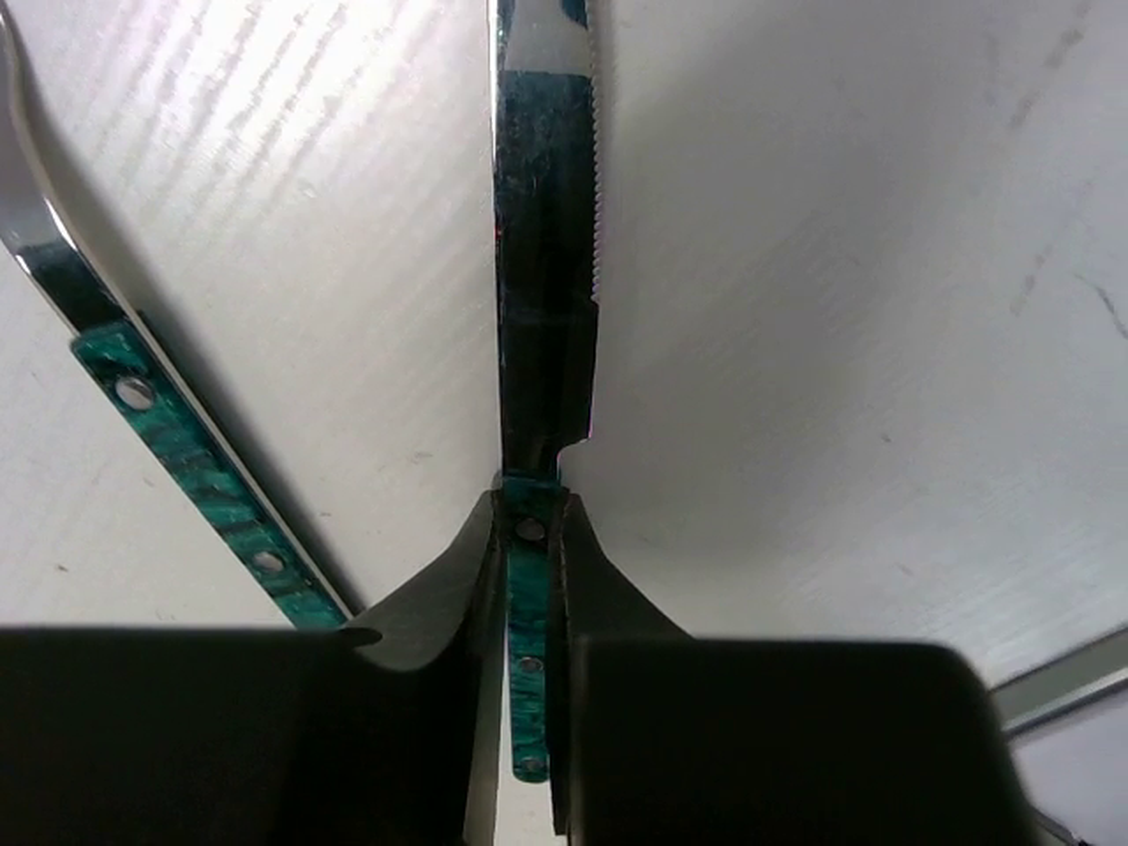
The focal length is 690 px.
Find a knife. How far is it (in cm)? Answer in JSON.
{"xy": [547, 168], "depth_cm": 10.5}
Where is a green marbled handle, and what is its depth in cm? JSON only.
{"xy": [111, 351], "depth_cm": 11.9}
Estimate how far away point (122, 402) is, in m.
0.124
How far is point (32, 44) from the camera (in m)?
0.099
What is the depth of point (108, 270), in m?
0.118
